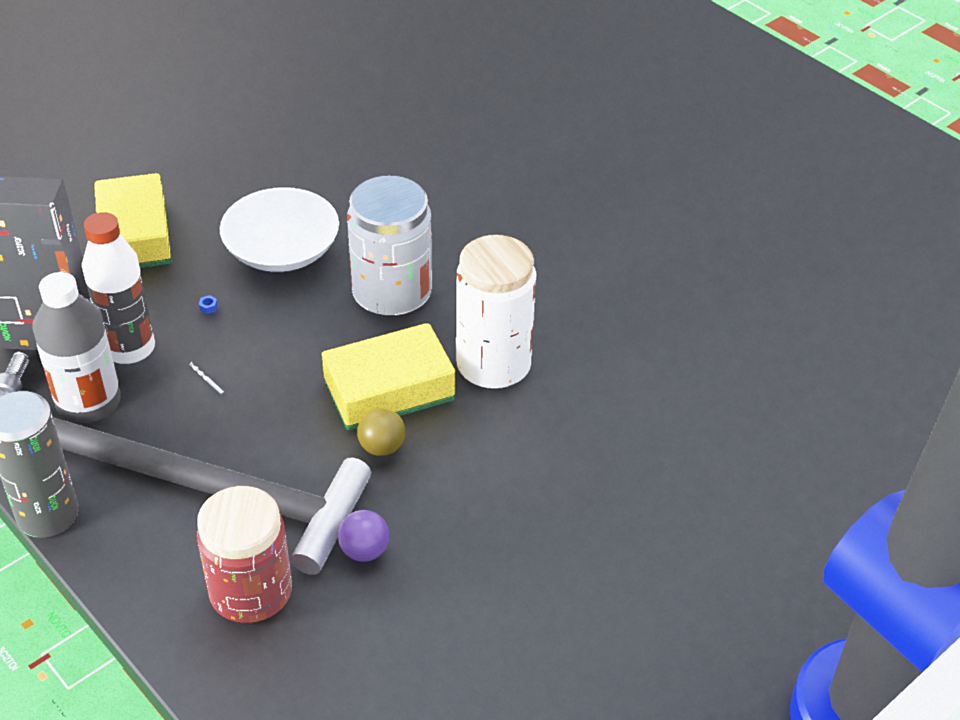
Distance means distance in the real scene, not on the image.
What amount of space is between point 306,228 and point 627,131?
392mm

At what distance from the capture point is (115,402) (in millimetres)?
1339

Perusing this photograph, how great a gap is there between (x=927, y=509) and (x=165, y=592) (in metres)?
0.621

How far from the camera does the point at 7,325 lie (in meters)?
1.369

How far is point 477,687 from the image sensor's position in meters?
1.143

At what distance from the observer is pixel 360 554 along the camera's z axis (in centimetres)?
120.1

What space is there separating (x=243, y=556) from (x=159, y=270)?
45.5 cm

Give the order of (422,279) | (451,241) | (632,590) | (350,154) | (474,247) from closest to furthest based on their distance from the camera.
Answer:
1. (632,590)
2. (474,247)
3. (422,279)
4. (451,241)
5. (350,154)

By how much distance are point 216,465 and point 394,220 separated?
0.278 m

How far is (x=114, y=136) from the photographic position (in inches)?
64.01

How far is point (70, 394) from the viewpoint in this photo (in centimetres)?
130.1

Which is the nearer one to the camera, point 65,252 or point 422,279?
point 65,252

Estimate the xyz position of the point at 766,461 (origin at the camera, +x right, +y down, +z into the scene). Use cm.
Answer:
(25.9, 9.2, 130.9)

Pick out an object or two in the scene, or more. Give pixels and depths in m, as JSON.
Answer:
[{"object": "sponge", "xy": [138, 215], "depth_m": 1.473}]

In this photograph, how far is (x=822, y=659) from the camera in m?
1.125

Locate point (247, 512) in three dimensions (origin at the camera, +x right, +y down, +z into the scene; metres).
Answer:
(-0.182, 0.119, 1.132)

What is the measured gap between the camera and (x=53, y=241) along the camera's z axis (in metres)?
1.289

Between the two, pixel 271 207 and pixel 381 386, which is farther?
pixel 271 207
